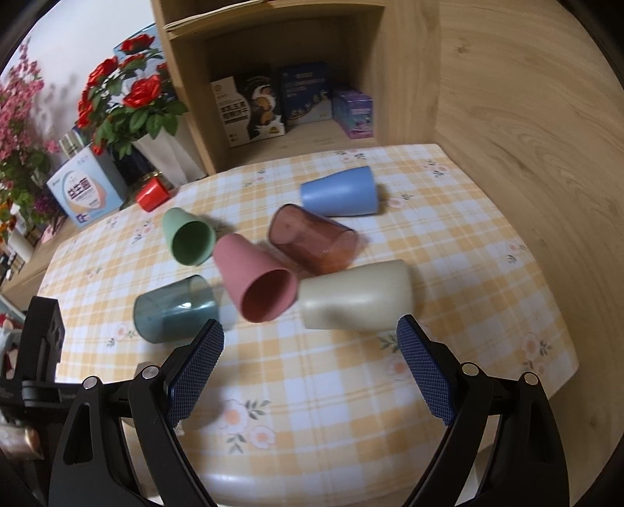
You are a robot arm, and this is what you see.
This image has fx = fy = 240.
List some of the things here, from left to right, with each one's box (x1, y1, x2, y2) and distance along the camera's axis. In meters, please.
- white flower vase: [133, 116, 206, 187], 0.456 m
- transparent teal cup: [133, 275, 219, 344], 0.220 m
- red small box: [136, 177, 171, 212], 0.434 m
- green cup: [162, 207, 216, 266], 0.351 m
- pink cup: [213, 234, 298, 323], 0.286 m
- transparent brown cup: [268, 204, 359, 275], 0.251 m
- beige cup: [299, 260, 413, 331], 0.200 m
- blue cup: [300, 166, 379, 216], 0.310 m
- purple box: [333, 89, 373, 139], 0.509 m

